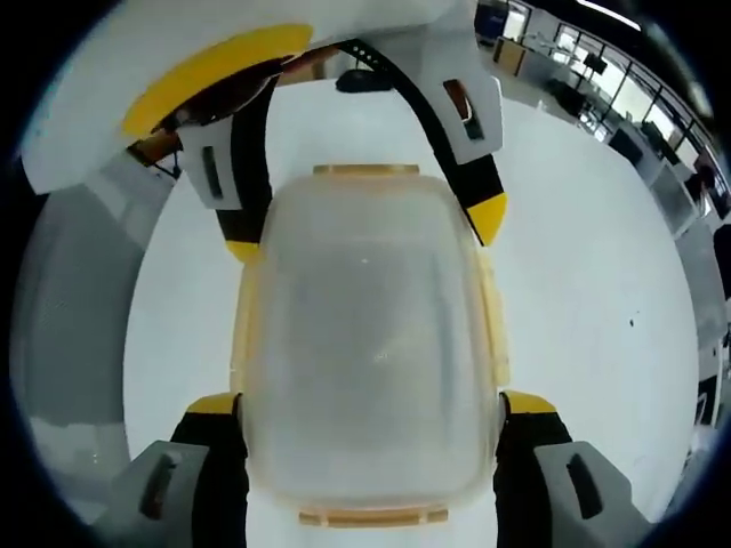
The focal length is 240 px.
Which sits in front relative to the camera, point (426, 94) or point (289, 472)? The nearer one is point (426, 94).
Can you estimate how far point (289, 472) is from point (392, 90)? Roughly 492 mm.
Tell me how far into the scene point (375, 452) sits, measured from the camera. Around 107 mm.
